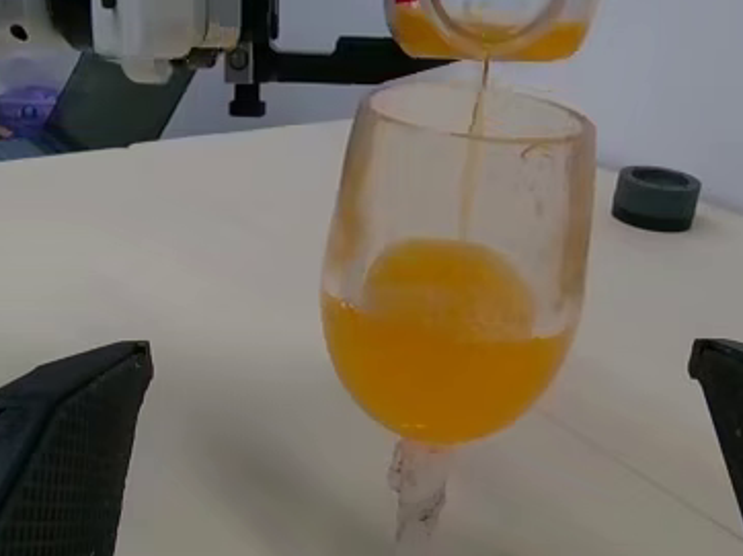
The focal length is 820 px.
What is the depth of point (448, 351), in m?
0.199
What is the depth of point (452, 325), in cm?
19.7
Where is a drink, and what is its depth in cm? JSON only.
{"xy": [440, 351], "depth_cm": 20.0}
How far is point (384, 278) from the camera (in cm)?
20.1
